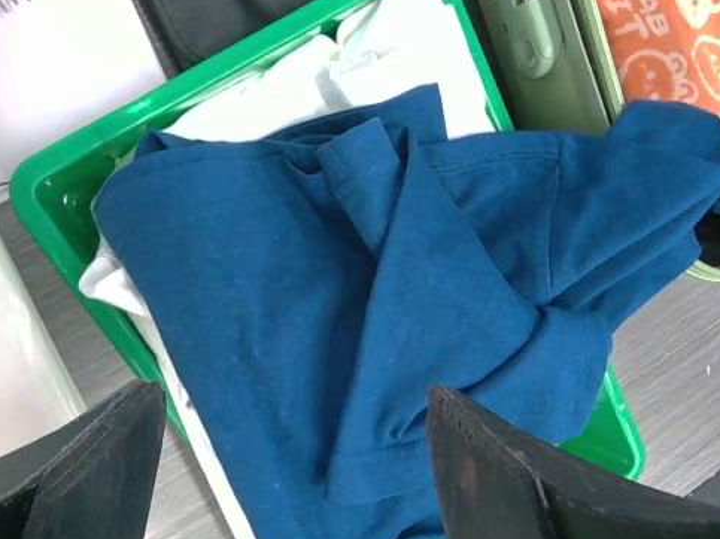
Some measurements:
Q: lateral offset of the white cloth at x=403, y=42 from the end effector's fingertips.
(a) left by 2.1 inches
(b) right by 2.1 inches
b
How far sideways must you move the gripper to be aligned with the blue cloth at x=337, y=265?
Right by 0.8 inches.
Tool tip moves 5 inches along its heading. Still short of the white cloth at x=403, y=42 afterwards?
(a) Yes
(b) No
a
The container at x=55, y=183, relative to the gripper: left side or right side?
(a) right
(b) left
b
Given the gripper's current pointing direction, how far ahead of the fingertips is the container at x=55, y=183?
(a) 3.2 inches
(b) 9.9 inches
(c) 5.6 inches
c
Along the approach direction, how far is the blue cloth at x=337, y=265 past the fingertips?
(a) 7.7 inches
(b) 5.1 inches
(c) 11.6 inches
b
